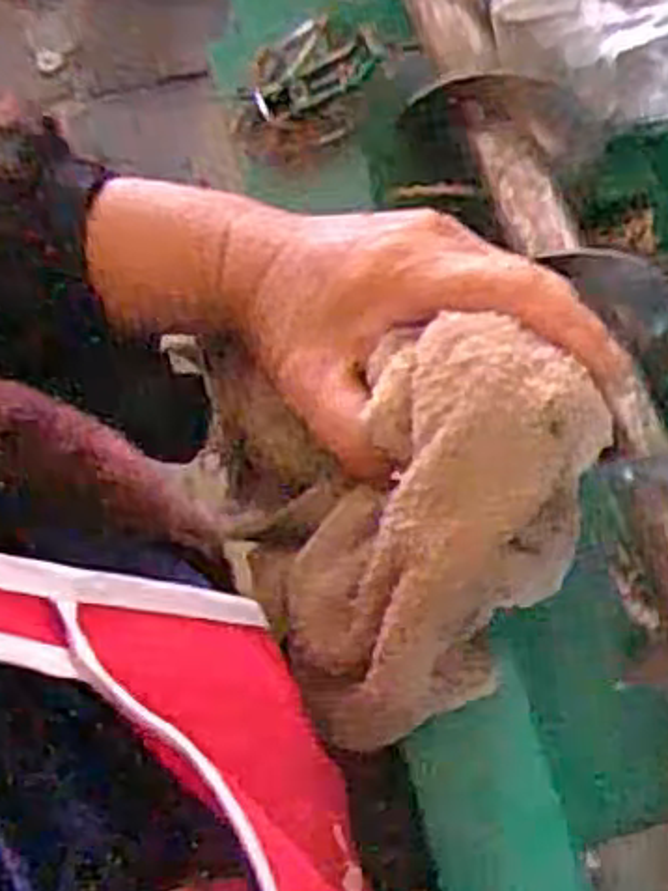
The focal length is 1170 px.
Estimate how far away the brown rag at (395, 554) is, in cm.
37.9
